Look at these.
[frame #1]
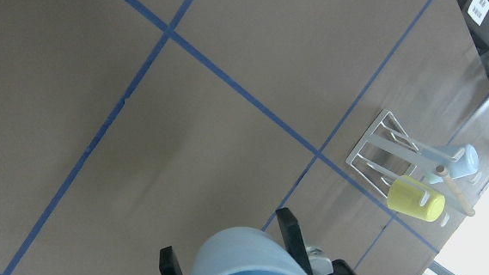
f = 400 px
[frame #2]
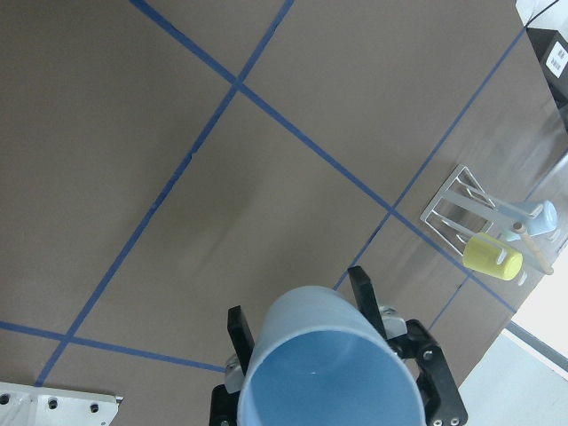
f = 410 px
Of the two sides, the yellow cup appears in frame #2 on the right.
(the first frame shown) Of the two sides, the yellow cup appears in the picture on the right.
